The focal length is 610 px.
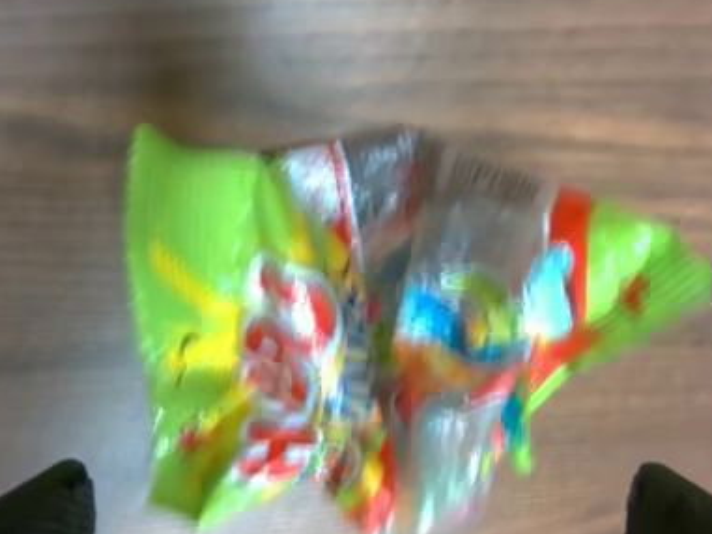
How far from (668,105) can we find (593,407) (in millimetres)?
112

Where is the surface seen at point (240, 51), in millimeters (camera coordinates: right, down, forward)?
(-30, -57, 161)

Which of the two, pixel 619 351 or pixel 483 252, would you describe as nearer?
pixel 483 252

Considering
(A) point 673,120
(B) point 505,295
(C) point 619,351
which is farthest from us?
(C) point 619,351

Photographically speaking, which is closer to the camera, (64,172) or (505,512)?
(64,172)

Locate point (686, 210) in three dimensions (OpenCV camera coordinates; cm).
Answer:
(11.3, -1.9, 20.7)

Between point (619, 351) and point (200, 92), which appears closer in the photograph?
point (200, 92)

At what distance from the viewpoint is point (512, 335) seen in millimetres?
147

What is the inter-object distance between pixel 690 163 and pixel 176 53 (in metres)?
0.164

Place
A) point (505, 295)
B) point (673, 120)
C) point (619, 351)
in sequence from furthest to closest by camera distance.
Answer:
point (619, 351), point (673, 120), point (505, 295)

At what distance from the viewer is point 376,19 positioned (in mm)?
165

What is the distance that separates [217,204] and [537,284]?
8.5cm

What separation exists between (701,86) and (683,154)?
0.070 ft

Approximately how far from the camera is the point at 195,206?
0.162 meters

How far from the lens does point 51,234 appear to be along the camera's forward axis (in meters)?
0.167

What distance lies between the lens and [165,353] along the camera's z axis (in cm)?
16.6

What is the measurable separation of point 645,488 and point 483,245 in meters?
0.075

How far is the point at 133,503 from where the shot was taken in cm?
20.2

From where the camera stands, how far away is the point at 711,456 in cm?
25.4

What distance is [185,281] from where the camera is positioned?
16.3 cm

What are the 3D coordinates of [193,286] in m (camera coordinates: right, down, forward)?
(-0.044, 0.005, 0.164)

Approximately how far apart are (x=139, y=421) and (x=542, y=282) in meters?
0.131

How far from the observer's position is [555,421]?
0.229m
